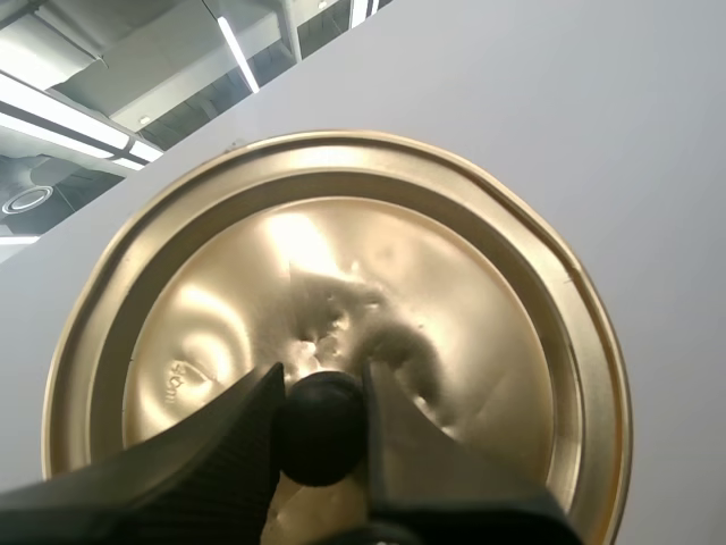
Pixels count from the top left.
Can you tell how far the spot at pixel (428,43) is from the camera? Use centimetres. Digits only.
40.7
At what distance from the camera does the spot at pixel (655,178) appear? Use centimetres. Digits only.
37.0
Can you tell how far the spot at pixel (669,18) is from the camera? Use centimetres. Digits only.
40.1
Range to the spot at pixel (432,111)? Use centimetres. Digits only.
39.2
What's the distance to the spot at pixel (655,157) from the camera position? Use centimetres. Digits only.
37.3
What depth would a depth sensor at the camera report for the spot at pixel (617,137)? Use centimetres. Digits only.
37.8
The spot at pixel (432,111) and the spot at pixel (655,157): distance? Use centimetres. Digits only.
19.3
